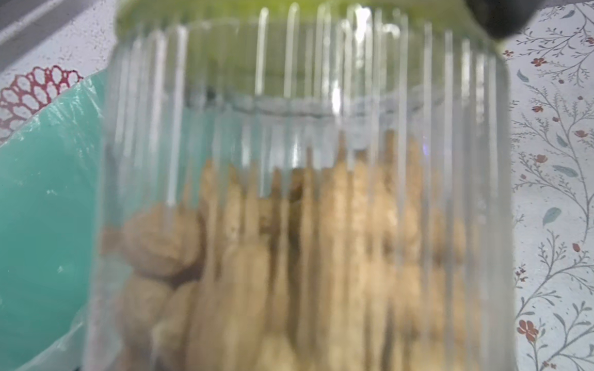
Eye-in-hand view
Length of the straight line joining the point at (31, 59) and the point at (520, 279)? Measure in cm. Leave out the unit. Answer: 63.4
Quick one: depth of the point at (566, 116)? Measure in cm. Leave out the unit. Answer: 42.2
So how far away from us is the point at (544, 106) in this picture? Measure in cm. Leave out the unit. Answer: 44.0
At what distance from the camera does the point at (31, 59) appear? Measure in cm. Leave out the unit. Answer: 45.9
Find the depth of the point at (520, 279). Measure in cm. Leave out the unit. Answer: 33.4
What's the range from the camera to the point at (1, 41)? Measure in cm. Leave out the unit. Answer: 42.4
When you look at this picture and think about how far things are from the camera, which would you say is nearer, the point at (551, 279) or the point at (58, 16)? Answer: point at (551, 279)
